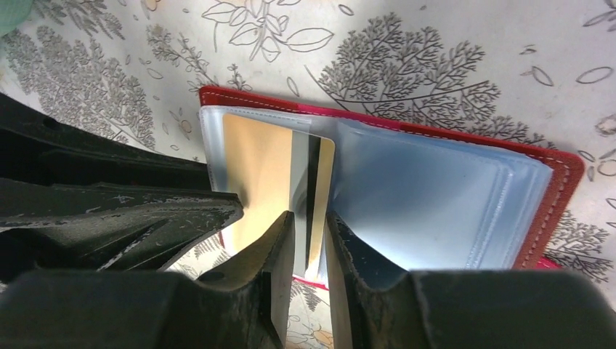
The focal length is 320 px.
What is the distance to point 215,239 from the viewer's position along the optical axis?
216 millimetres

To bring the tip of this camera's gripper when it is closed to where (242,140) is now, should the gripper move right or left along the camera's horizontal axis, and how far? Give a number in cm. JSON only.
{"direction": "left", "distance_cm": 3.1}

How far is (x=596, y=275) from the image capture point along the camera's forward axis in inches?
4.41

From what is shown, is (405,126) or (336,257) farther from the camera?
(405,126)

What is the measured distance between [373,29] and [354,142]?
41 millimetres

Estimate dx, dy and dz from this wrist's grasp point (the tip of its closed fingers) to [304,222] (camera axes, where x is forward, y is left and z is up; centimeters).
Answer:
(0.4, 0.3, -0.3)

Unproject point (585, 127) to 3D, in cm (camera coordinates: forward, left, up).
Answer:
(9.4, -8.3, 1.5)

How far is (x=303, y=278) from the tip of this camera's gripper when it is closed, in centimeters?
4.3

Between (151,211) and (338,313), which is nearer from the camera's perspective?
(338,313)

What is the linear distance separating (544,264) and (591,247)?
0.051 feet

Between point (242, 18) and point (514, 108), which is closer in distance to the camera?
point (514, 108)

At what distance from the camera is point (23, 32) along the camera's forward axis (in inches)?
8.33

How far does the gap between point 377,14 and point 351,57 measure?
0.055 ft

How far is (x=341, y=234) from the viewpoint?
0.108m

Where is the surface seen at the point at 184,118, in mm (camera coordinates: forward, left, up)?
(175, 71, 34)

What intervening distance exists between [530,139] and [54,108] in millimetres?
305

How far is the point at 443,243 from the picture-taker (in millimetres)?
127

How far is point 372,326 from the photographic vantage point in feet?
0.171

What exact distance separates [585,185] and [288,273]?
103mm

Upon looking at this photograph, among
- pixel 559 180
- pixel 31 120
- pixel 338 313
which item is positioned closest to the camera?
pixel 338 313

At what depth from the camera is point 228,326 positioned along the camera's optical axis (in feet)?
0.161

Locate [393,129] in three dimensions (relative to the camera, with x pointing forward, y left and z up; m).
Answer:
(0.121, -0.032, 0.019)

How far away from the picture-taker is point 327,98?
13.0 cm

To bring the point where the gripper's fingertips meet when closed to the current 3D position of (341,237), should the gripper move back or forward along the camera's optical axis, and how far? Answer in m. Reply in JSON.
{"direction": "back", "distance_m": 0.044}

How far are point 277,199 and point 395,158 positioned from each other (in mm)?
61

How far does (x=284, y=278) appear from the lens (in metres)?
0.103

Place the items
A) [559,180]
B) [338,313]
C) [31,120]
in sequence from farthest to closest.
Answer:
1. [31,120]
2. [559,180]
3. [338,313]
